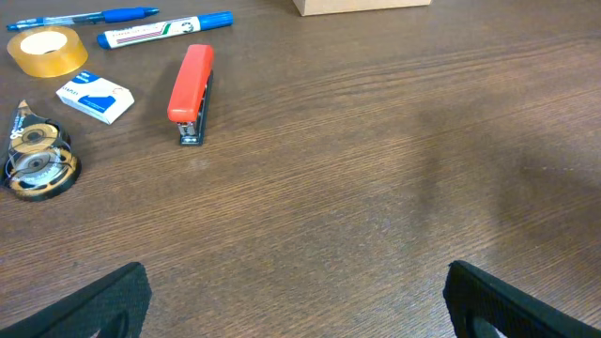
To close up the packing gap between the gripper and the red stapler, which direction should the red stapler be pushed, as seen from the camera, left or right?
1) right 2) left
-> 1
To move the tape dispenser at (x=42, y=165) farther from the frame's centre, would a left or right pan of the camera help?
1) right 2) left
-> 1
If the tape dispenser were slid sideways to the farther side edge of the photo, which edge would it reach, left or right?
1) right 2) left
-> 1
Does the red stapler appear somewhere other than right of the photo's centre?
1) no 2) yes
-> 2
